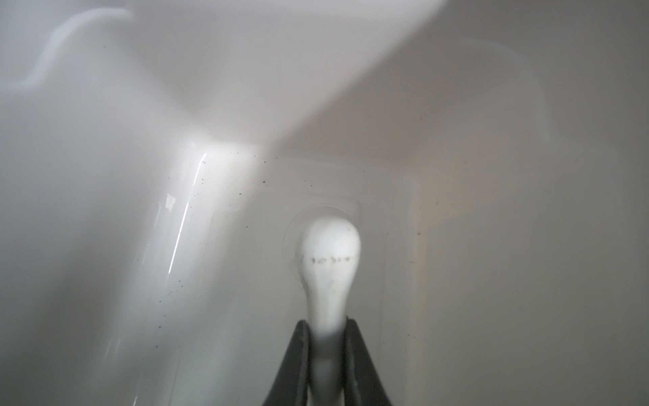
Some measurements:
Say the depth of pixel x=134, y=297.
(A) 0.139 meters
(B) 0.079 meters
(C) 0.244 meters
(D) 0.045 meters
A

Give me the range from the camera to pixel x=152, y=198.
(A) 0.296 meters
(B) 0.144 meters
B

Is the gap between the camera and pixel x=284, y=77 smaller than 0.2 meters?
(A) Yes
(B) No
A

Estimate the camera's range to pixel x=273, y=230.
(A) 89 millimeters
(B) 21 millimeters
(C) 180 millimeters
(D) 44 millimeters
C

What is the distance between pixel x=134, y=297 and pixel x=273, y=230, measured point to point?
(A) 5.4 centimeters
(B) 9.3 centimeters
B

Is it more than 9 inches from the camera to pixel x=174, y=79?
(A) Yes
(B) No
B

